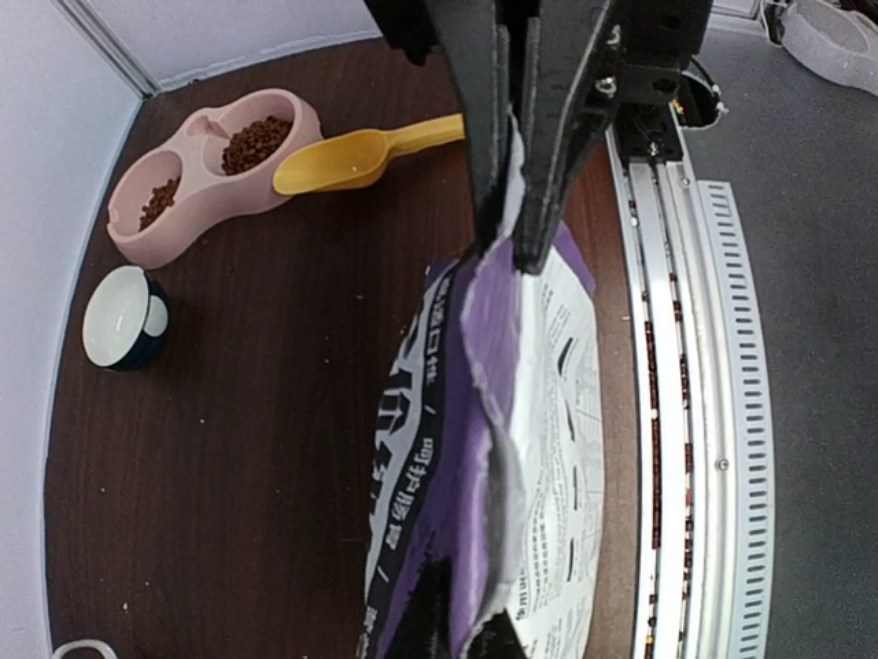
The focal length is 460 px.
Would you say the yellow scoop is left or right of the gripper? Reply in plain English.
Left, I think.
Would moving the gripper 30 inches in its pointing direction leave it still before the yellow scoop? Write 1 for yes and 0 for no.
0
